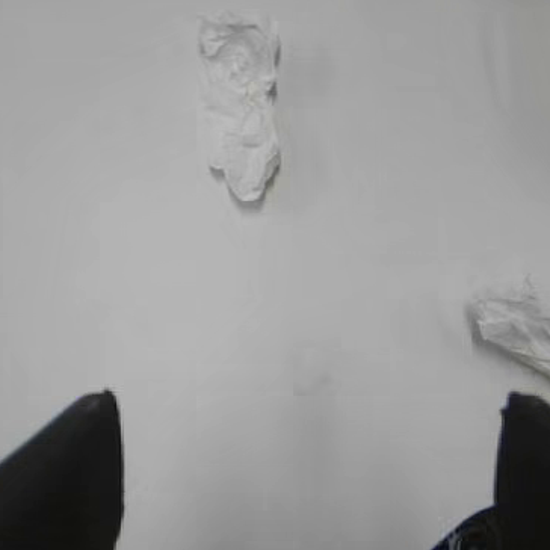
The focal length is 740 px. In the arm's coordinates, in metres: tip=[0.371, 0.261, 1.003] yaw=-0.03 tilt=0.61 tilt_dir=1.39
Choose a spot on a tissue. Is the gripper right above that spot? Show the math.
Tissue: pixel (237, 44)
Going straight down, the gripper lands at: (244, 440)
Offset right in the image ~ -0.009 m
Offset up in the image ~ 0.205 m
Image right, in the arm's axes = (cos(yaw), sin(yaw)) = (cos(-0.03), sin(-0.03)) = (1.000, -0.030)
Image up, in the arm's axes = (-sin(yaw), cos(yaw)) = (0.030, 1.000)
Move = offset right * image right + offset up * image up = -0.009 * (1.000, -0.030) + 0.205 * (0.030, 1.000) = (-0.003, 0.205) m
Target = tip + move = (0.371, 0.261) + (-0.003, 0.205) = (0.368, 0.466) m
Length of the move = sqrt((-0.003)**2 + 0.205**2) = 0.205 m
Lined up (within 0.02 m)? 0.205 >= 0.02, so no
